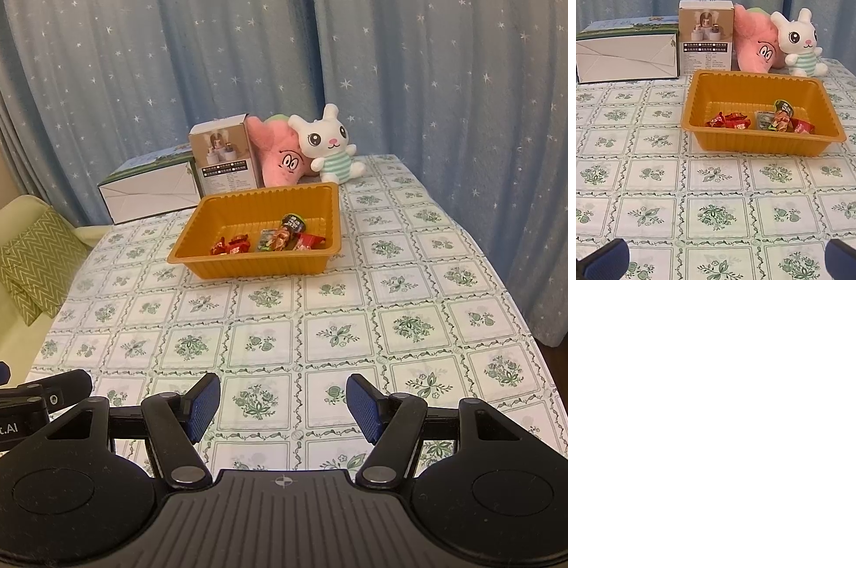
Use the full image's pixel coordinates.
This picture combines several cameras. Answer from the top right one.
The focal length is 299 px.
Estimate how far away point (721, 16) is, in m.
0.639
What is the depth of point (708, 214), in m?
0.415
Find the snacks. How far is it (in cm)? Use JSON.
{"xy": [764, 120], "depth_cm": 54.8}
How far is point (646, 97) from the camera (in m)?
0.644
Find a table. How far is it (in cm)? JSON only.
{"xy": [720, 177], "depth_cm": 47.2}
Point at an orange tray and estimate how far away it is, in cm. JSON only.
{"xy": [764, 148], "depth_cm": 50.1}
